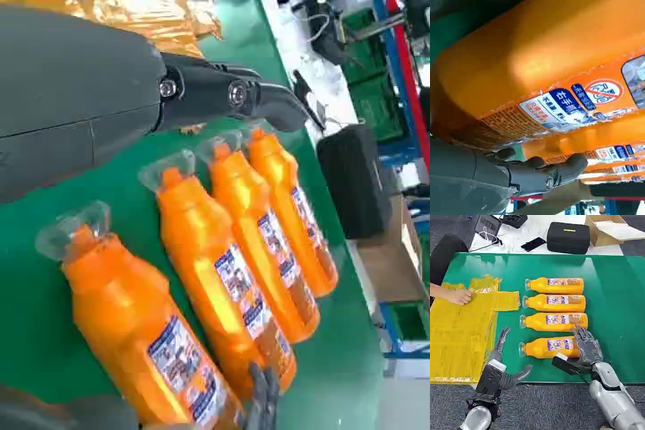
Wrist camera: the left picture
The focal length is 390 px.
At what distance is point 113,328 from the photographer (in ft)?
0.933

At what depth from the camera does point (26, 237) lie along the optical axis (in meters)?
0.290

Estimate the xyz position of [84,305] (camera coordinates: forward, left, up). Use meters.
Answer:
(0.285, 0.097, -0.068)

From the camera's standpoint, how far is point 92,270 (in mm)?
284

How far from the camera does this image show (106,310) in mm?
284

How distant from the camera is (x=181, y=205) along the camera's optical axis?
1.241 ft

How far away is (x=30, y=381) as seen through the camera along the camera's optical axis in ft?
0.877

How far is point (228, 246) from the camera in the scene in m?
0.395

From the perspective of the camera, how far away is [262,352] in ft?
1.331

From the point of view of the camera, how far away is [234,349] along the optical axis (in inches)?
15.43
